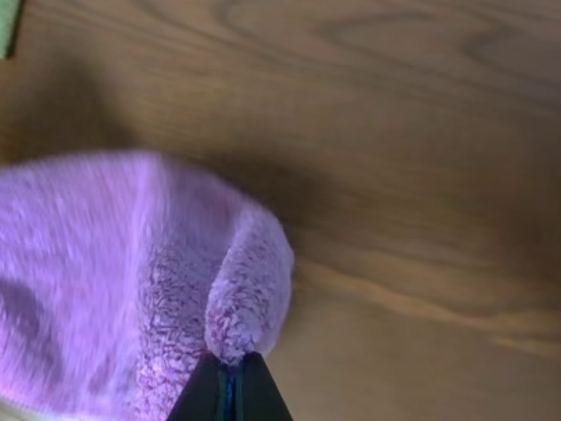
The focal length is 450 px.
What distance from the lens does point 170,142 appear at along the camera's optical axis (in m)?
0.406

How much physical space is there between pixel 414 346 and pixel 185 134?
26.5 centimetres

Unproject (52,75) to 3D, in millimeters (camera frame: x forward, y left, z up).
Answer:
(422, 225, 133)

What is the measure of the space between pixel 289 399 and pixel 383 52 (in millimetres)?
321

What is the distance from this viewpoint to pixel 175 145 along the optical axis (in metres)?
0.406

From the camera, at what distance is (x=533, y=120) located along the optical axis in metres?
0.423

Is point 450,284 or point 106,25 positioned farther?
point 106,25

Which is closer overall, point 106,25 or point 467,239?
point 467,239

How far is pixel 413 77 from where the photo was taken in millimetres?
432

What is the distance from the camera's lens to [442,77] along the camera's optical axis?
1.418 feet

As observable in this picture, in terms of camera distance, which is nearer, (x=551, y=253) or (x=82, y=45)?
(x=551, y=253)

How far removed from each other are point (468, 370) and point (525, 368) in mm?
43

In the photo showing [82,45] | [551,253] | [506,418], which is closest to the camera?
[506,418]

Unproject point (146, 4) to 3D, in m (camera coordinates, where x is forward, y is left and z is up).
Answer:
(0.447, 0.136, 0.208)

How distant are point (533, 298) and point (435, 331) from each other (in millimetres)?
83

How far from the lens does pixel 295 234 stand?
1.270ft

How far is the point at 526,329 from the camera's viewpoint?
37.2 cm

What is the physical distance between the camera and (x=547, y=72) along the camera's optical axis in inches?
17.17

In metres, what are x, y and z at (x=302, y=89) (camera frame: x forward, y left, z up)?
(0.425, -0.018, 0.111)

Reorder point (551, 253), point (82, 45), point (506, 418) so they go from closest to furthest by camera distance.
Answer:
1. point (506, 418)
2. point (551, 253)
3. point (82, 45)

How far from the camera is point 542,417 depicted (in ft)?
1.162

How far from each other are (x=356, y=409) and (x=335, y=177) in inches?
7.46

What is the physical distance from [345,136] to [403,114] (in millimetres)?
57
